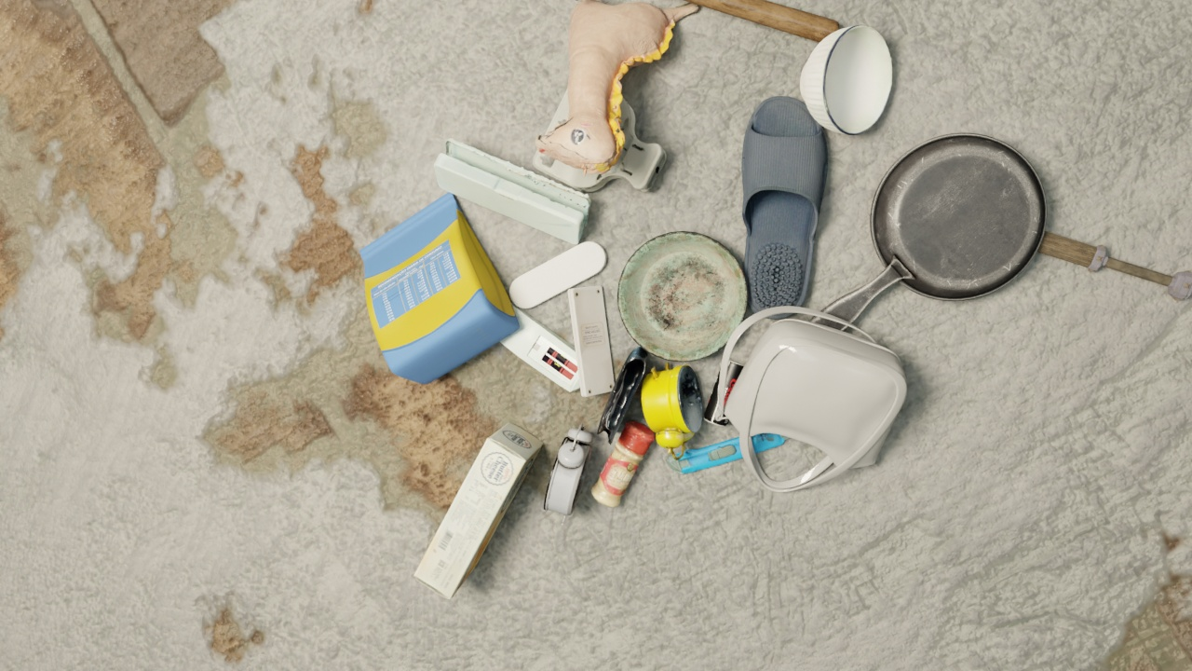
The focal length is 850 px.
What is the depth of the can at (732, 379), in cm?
105.0
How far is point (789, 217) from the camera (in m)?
0.96
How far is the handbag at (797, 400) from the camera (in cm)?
100.7
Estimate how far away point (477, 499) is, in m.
1.06
